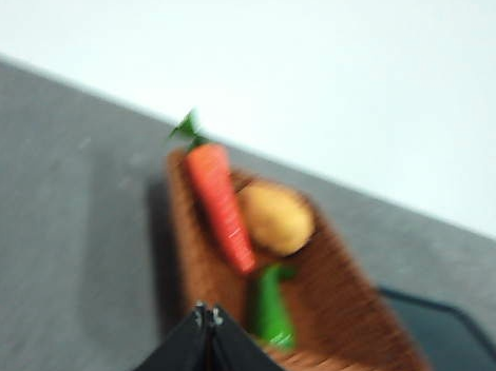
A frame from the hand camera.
Does the brown wicker basket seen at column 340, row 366 lie closer than 40 cm to the tips of the claw? True or false?
=> True
How far must the jaws travel forward to reach the level of the green pepper?
=> 19.6 cm
What direction, left or right, puts the gripper in line with the green pepper?
=> Right
